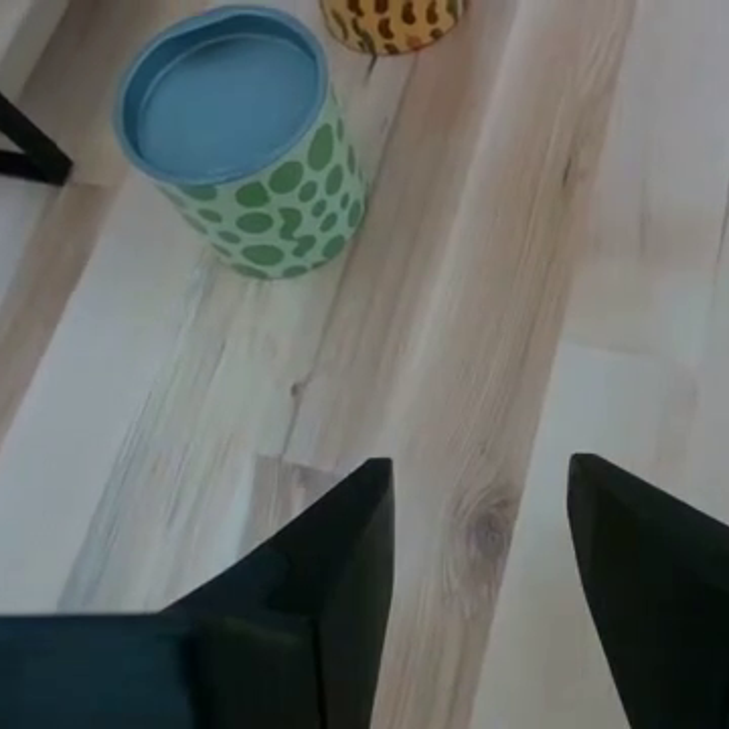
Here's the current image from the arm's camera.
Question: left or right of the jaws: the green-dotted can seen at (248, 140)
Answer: Left

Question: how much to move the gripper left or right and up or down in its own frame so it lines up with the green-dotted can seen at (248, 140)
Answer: Left 6.0 centimeters, up 5.4 centimeters

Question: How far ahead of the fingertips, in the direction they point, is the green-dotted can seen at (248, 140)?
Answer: 10.3 centimeters

